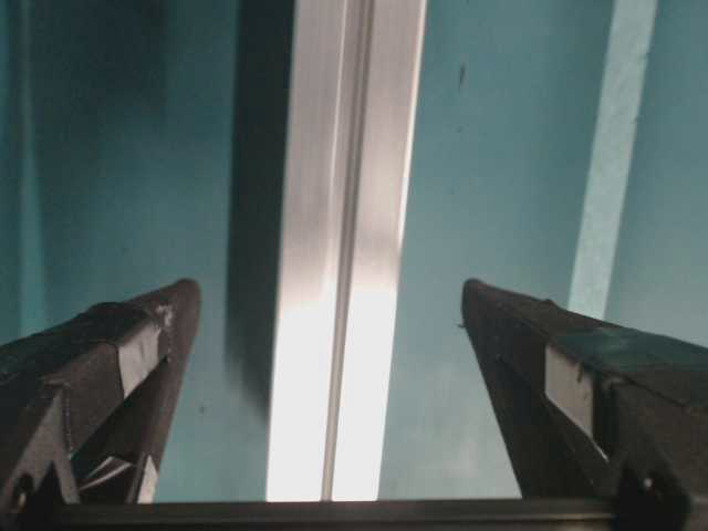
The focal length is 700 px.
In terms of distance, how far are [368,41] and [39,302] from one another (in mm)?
151

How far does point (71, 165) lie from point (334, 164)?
10.8 centimetres

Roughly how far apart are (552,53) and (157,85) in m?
0.121

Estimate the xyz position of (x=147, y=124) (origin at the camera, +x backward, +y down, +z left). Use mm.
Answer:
(-221, -43, 61)

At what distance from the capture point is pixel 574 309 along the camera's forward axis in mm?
233

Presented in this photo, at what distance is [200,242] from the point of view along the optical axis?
0.230 meters

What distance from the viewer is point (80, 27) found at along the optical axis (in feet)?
0.715

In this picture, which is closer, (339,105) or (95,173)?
(339,105)

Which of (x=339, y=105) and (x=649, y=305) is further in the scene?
(x=649, y=305)

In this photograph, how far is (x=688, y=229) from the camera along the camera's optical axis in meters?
0.224

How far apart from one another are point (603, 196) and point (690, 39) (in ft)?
0.174

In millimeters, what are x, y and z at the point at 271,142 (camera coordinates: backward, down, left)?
(-219, -37, 22)

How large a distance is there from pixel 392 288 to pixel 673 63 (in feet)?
0.392

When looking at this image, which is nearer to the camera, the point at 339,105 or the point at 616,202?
the point at 339,105

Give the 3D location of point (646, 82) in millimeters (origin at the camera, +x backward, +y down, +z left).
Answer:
(-214, -55, -93)

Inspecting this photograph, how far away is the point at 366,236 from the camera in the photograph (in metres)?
0.165

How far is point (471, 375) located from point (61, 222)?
14.6cm

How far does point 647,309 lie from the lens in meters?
0.231

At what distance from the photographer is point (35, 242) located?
0.769 feet

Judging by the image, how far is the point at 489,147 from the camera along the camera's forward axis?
21.8 cm

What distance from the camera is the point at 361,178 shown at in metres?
0.162
